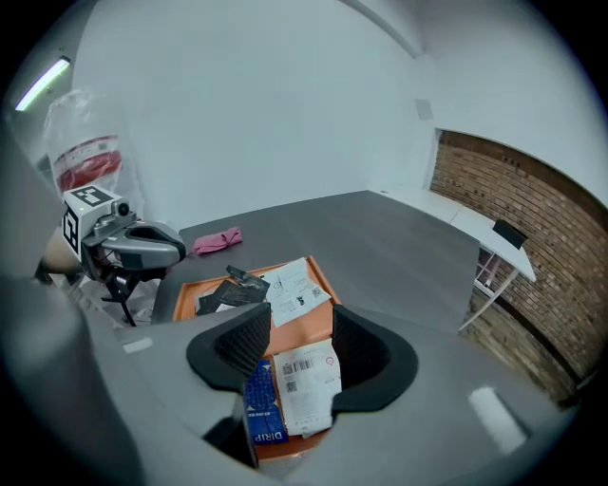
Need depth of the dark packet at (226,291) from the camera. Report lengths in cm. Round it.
Around 20cm
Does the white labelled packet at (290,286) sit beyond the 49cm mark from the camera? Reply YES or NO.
NO
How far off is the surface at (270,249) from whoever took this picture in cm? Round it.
Around 42cm
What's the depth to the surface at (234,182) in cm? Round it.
Around 56cm
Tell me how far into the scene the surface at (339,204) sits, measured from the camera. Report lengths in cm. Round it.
Around 72cm
